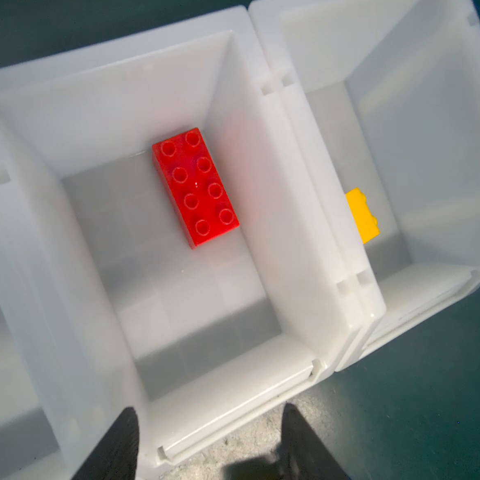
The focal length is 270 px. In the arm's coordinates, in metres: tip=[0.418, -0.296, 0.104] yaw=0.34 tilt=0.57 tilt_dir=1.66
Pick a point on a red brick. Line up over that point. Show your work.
Red brick: pixel (195, 187)
Where the gripper would land: (185, 346)
Offset right in the image ≈ 0.003 m
Offset up in the image ≈ 0.093 m
Image right, in the arm's axes = (cos(yaw), sin(yaw)) = (cos(0.34), sin(0.34)) = (0.943, 0.333)
Image up, in the arm's axes = (-sin(yaw), cos(yaw)) = (-0.333, 0.943)
Move = offset right × image right + offset up × image up = 0.003 × (0.943, 0.333) + 0.093 × (-0.333, 0.943) = (-0.028, 0.089) m
Target = tip + move = (0.418, -0.296) + (-0.028, 0.089) = (0.390, -0.207) m
Distance to move = √((-0.028)² + 0.089²) = 0.093 m
Lined up to begin with (within 0.02 m)? 0.093 ≥ 0.02, so no
